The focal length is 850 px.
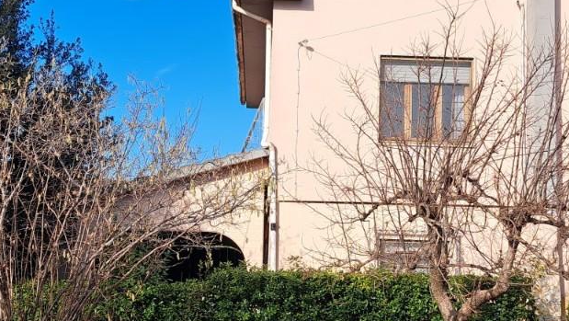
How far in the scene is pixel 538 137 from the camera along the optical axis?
1133 centimetres

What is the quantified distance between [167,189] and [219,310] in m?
1.76

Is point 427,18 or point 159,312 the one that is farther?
point 427,18

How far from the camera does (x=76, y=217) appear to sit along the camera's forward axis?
10.7 meters

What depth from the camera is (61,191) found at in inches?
449

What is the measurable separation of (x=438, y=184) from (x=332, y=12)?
15.0 ft

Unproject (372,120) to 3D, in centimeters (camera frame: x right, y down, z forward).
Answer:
(126, -58, 1208)

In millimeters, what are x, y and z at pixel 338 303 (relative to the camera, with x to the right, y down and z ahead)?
(735, 1906, 11391)

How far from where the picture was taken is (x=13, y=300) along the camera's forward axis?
9552 millimetres

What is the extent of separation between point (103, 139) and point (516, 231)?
17.4ft

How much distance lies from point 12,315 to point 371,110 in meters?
6.19

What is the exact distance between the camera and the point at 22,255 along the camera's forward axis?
10508 millimetres

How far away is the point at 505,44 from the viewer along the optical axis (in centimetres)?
1124

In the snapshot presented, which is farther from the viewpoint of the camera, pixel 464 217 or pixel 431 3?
pixel 431 3

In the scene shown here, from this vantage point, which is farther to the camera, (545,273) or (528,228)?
(528,228)

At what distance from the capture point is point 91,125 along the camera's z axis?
11.7 metres

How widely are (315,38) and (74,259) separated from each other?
5.63m

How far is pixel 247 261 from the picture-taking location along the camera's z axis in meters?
12.9

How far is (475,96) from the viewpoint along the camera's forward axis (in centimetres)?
1023

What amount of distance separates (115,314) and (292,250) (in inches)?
118

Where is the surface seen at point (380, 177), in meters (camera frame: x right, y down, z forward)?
(1.34, 0.23, 11.78)
